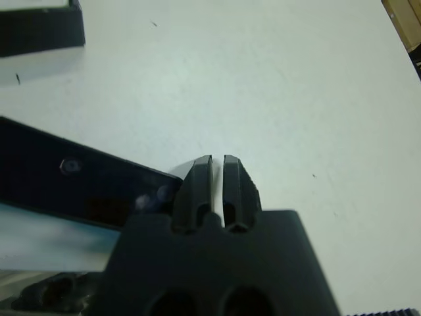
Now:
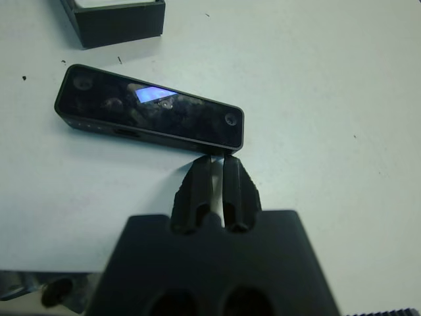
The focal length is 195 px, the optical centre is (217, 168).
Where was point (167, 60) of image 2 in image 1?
[88, 79]
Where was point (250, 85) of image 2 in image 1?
[199, 114]
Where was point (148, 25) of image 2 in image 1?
[57, 35]
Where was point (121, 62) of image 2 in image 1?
[19, 82]
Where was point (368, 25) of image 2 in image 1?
[340, 48]
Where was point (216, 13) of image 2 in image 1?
[166, 22]
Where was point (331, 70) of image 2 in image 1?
[296, 99]
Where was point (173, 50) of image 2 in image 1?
[99, 66]
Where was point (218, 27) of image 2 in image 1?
[166, 40]
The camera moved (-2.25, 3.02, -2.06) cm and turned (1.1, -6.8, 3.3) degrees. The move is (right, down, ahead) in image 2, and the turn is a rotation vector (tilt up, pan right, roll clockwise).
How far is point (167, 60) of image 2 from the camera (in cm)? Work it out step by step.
Match in image 1: (88, 79)
Lens distortion: small
Without the rotation = (88, 79) rotated by (-1.1, 6.8, -3.3) degrees = (116, 96)
Disparity in x = 116 - 167 = -51 px
Pixels from centre = 116 - 217 = -101 px
Depth = (focal length * move right - pixels from centre * move ahead) / disparity = (195 * (-2.25) - (-101) * (-2.06)) / (-51) = (-438.75 - 208.06) / (-51) = -646.81 / (-51) = 12.7 cm
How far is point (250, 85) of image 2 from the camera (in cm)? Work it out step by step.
Match in image 1: (199, 114)
Lens distortion: small
Without the rotation = (199, 114) rotated by (-1.1, 6.8, -3.3) degrees = (219, 119)
Disparity in y = 119 - 85 = 34 px
Pixels from centre = 119 - 168 = -49 px
Depth = (focal length * move down - pixels from centre * move ahead) / disparity = (195 * 3.02 - (-49) * (-2.06)) / 34 = (588.9 - 100.94) / 34 = 487.96 / 34 = 14.4 cm
